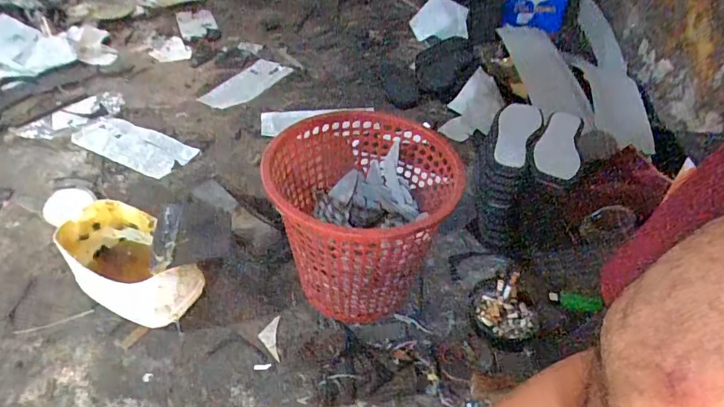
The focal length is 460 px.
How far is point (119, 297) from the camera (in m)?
0.65
